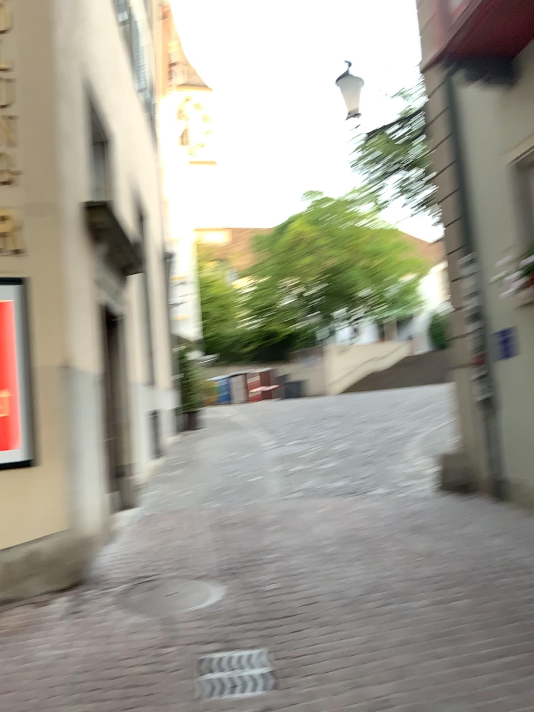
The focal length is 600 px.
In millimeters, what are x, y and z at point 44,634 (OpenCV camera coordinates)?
(-1384, 1735, 3697)

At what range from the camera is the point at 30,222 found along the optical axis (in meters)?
4.78

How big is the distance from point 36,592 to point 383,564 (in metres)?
2.56

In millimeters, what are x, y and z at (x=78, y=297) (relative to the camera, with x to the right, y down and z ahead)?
(-1534, -454, 4816)

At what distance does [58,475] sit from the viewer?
473 cm

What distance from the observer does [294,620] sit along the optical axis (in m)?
3.73

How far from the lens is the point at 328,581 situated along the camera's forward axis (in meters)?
4.27

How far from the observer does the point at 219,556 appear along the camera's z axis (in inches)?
195

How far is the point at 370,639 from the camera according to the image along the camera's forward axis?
11.1 feet

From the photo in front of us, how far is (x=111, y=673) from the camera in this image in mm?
3189

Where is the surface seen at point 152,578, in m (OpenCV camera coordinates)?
(-0.88, 1.71, 4.54)

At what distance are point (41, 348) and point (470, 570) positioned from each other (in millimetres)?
3611

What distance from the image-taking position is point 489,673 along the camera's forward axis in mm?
2904

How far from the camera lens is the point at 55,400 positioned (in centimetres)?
472
